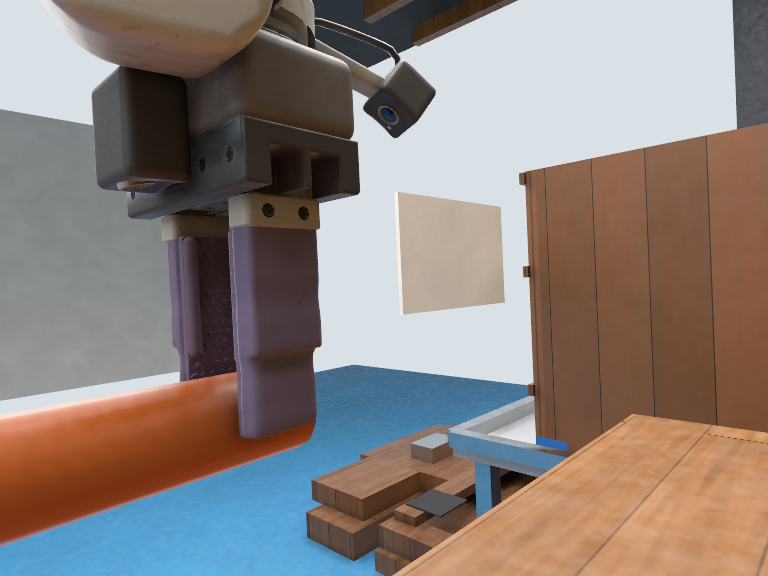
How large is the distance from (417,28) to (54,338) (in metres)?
5.611

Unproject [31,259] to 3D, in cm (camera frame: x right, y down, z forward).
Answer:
(-425.9, -34.4, 606.0)

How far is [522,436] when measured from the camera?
5.696 ft

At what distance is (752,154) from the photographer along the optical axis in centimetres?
116.9

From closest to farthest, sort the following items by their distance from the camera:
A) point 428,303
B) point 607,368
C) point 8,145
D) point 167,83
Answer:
1. point 167,83
2. point 428,303
3. point 607,368
4. point 8,145

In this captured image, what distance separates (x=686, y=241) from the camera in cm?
126.9

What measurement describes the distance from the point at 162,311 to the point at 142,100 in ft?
25.195

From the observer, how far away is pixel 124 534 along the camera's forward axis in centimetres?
245.2

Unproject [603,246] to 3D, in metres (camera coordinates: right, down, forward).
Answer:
(0.617, -0.117, 1.410)

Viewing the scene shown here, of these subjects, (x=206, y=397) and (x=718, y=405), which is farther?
(x=718, y=405)

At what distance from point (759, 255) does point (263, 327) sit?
1.357 meters

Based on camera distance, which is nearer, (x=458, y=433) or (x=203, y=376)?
(x=203, y=376)

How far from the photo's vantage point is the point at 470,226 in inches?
53.14

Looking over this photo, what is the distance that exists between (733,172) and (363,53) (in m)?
5.382

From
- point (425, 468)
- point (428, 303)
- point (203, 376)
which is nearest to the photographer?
point (203, 376)

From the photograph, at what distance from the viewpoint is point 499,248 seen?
1455 millimetres

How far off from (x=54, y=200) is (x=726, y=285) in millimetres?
7131

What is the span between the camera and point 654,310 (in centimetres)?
132.7

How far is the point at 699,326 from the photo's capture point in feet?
4.124

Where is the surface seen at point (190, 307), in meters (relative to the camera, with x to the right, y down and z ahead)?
(-0.078, 0.008, 0.203)

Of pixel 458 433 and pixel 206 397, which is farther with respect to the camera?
pixel 458 433

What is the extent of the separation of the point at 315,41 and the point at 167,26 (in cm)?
9.8

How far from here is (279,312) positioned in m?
0.175
